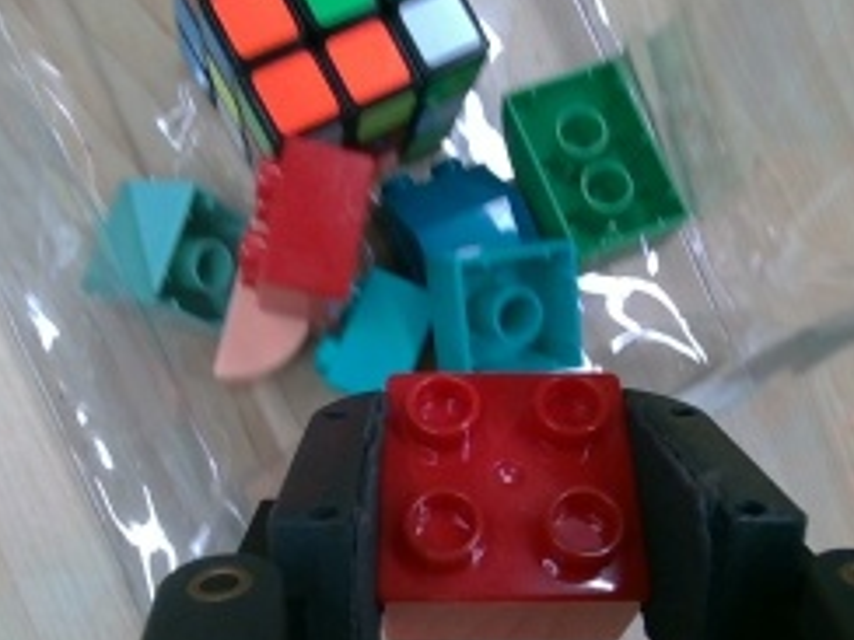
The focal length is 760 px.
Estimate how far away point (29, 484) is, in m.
0.199
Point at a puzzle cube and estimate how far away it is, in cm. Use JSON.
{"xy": [323, 50], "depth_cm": 16.5}
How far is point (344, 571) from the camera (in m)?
0.067
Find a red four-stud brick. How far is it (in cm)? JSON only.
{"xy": [505, 505], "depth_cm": 8.7}
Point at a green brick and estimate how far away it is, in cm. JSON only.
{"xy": [600, 159], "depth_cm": 19.6}
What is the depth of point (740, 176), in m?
0.250
